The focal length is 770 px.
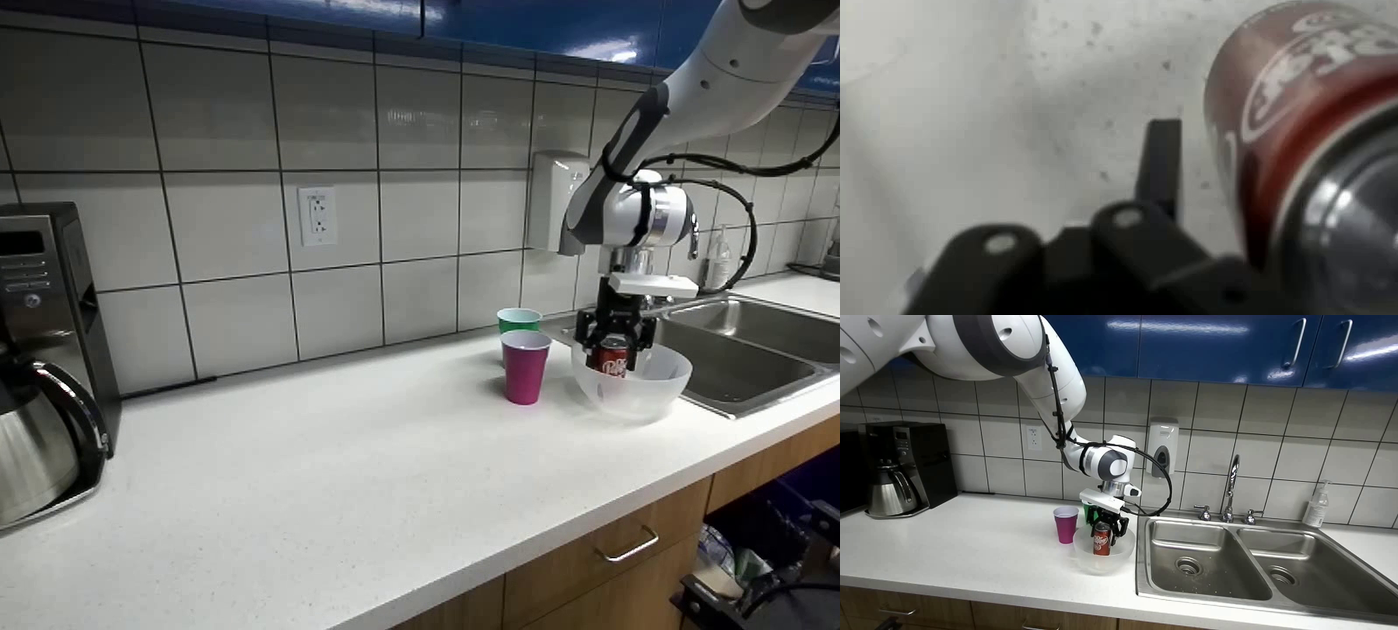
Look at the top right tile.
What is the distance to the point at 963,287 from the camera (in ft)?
0.356

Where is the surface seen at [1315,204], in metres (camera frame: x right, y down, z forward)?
(0.033, 0.008, 0.129)

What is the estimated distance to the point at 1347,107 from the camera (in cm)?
12.9

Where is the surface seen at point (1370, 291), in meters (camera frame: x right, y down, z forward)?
(0.042, 0.022, 0.128)

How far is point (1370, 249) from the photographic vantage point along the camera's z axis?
0.128 metres

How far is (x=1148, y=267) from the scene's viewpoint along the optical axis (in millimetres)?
109

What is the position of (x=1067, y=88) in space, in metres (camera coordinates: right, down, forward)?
(-0.014, -0.019, 0.210)

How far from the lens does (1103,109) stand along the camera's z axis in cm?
21.2

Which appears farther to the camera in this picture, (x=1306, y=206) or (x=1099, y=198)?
(x=1099, y=198)

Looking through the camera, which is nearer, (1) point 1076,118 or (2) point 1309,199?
(2) point 1309,199

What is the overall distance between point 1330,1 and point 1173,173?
85mm

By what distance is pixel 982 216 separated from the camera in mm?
209

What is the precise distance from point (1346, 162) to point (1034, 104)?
4.07 inches

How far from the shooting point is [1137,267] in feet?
0.360

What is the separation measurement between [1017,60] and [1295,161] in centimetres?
9.6

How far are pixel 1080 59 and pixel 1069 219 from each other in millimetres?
45

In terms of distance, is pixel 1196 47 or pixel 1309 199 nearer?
pixel 1309 199

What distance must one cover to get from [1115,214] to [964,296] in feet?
0.089

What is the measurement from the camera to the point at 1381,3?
0.666 feet

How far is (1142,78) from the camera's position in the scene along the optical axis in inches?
8.26

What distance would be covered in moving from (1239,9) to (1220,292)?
4.83 inches
